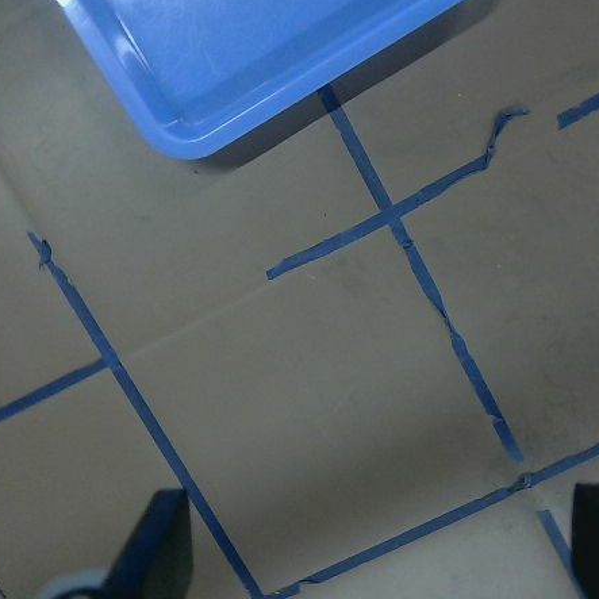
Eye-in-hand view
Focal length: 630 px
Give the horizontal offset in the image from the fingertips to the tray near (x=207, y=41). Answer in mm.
left 100 mm
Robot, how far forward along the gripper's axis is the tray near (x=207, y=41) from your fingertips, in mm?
303 mm
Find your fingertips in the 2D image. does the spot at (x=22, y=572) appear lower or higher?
lower
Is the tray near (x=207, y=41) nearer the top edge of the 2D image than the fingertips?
yes
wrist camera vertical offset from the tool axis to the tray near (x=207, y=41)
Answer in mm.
up 189 mm
